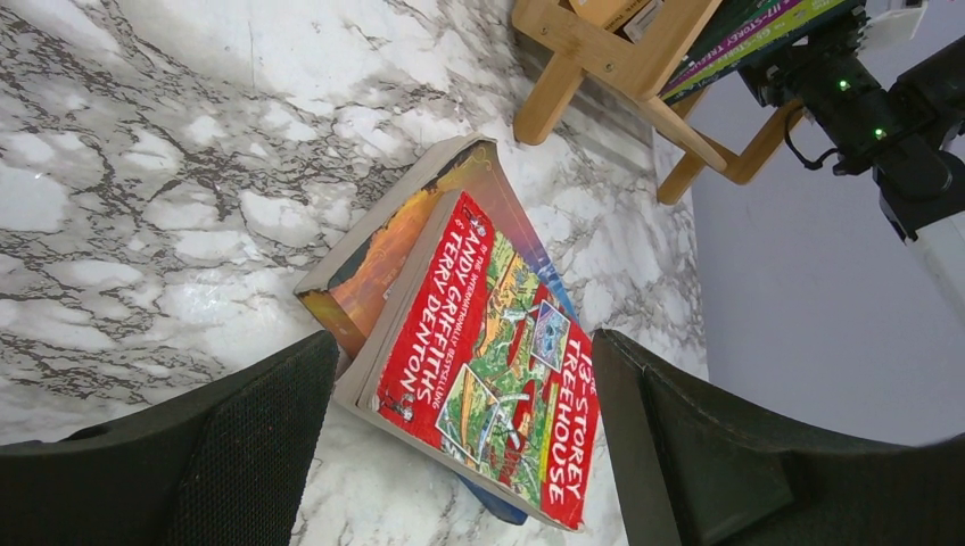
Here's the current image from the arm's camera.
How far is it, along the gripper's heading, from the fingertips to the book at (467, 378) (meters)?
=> ~0.045 m
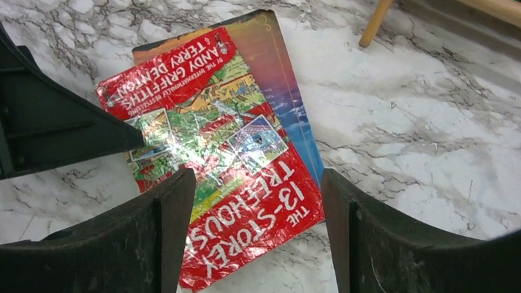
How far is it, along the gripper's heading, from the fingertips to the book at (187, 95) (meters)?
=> ~0.126 m
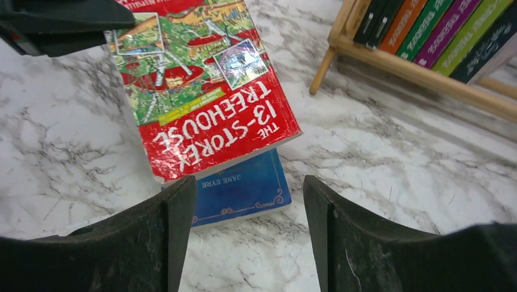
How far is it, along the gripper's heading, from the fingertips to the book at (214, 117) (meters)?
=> ~0.083 m
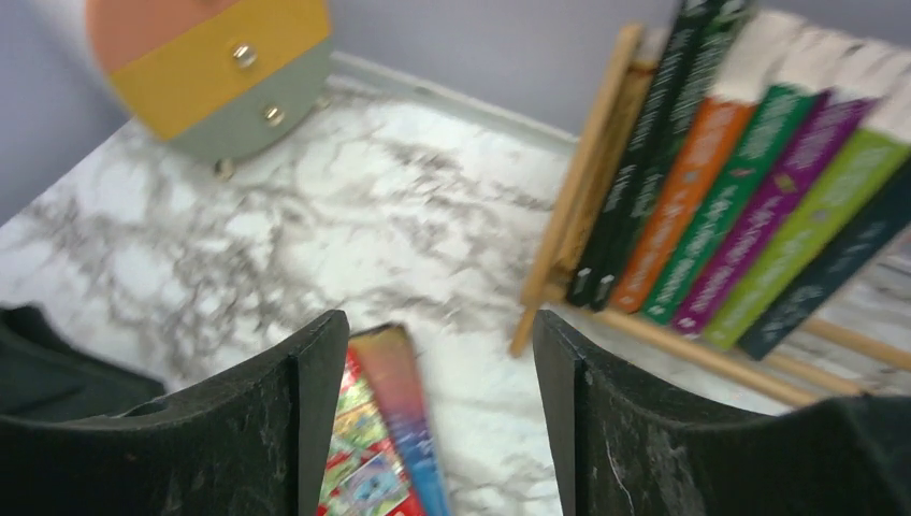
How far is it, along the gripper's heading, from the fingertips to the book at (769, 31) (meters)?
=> ~0.211 m
